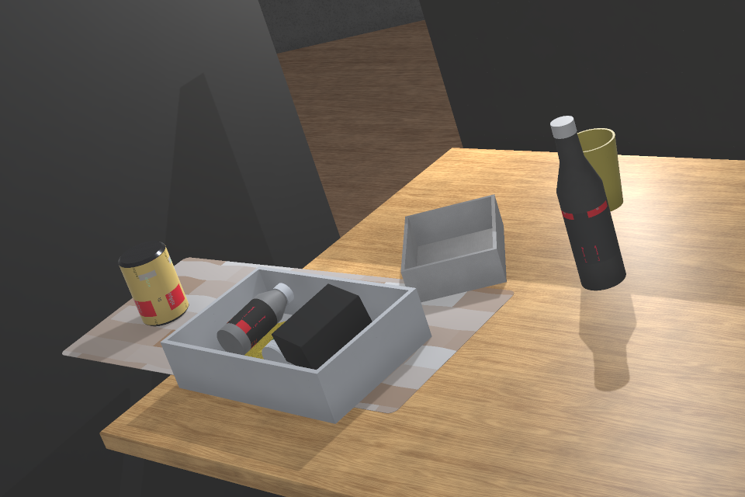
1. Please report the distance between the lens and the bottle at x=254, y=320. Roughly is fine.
I'd say 2.0 m.
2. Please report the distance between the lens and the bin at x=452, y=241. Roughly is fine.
I'd say 2.2 m.
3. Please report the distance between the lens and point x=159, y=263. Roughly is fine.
I'd say 2.2 m.
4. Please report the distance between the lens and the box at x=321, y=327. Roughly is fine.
I'd say 1.9 m.
